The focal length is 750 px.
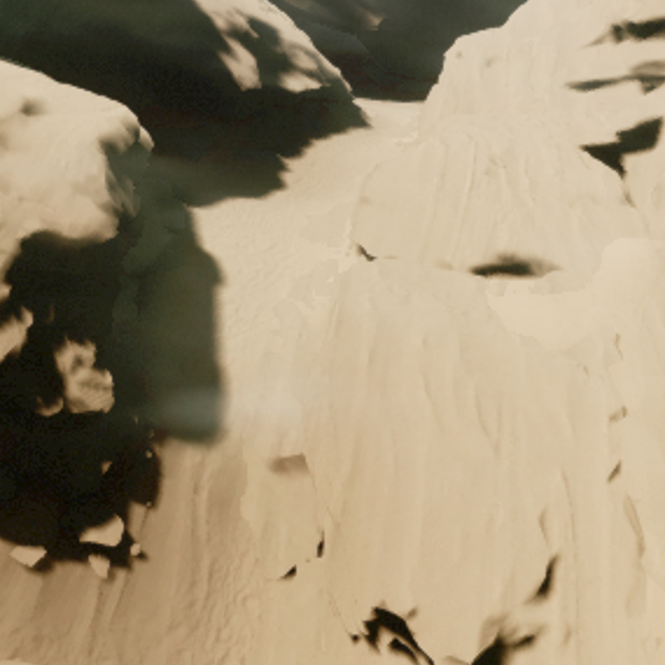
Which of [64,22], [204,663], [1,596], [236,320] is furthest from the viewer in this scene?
[64,22]

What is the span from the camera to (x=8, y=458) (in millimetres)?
18645

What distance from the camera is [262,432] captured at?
22.8 m

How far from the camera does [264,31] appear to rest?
42009 mm

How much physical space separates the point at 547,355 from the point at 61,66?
3048cm

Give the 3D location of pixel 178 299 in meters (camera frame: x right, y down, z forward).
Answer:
(-5.58, -1.30, 26.68)

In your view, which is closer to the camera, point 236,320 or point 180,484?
point 180,484

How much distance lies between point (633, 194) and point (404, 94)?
4287cm

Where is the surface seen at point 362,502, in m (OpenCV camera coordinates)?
(0.61, 3.74, 18.60)

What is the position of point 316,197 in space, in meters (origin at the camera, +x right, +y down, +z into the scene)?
(-0.86, -6.66, 35.49)

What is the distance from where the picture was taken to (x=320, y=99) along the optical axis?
150 ft

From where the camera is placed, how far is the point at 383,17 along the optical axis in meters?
65.8

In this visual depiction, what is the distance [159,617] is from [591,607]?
9.44 meters

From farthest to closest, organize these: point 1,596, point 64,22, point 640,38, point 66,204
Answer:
point 64,22
point 640,38
point 66,204
point 1,596

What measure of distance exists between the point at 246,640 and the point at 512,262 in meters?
13.4

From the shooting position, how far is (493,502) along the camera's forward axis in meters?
17.8

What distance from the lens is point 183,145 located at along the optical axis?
120 feet

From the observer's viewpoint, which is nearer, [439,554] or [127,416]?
[439,554]

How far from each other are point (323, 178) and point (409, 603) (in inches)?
978

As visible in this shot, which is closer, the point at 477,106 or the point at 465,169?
the point at 465,169

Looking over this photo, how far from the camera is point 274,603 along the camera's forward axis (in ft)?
65.1

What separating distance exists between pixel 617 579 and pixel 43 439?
526 inches

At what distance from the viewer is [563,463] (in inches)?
727
